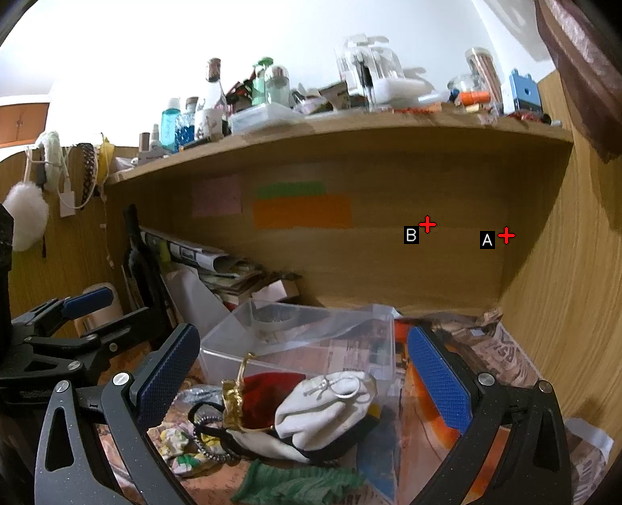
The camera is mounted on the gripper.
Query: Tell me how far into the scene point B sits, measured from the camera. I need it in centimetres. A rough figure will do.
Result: 41cm
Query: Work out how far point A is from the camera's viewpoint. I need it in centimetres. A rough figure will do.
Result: 36cm
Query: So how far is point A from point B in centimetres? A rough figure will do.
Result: 17cm
